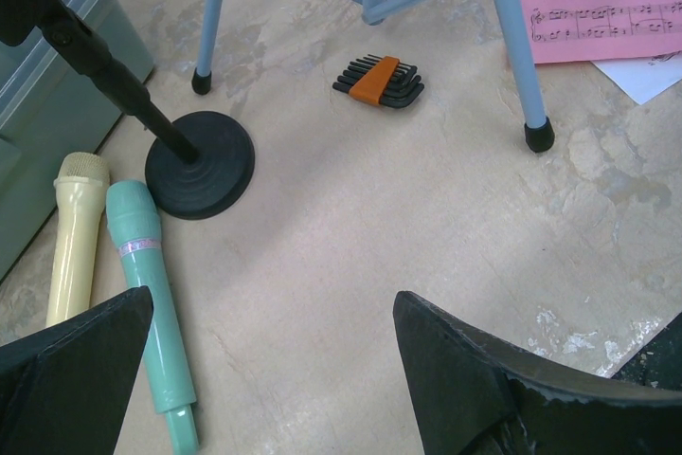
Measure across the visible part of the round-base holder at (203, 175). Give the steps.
Physical size: about 10.6 cm
Edges: (160, 206), (240, 125)
Size in pixels = sqrt((240 - 160)^2 + (206 - 125)^2) = 114 px
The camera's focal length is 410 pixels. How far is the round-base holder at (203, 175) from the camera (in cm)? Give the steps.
Depth = focal length * physical size / size in pixels = 410 * 10.6 / 114 = 38.1 cm
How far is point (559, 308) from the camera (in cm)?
29.2
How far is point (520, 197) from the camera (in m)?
0.321
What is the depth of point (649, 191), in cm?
30.0
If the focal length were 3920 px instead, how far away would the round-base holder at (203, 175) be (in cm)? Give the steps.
Depth = focal length * physical size / size in pixels = 3920 * 10.6 / 114 = 364.5 cm
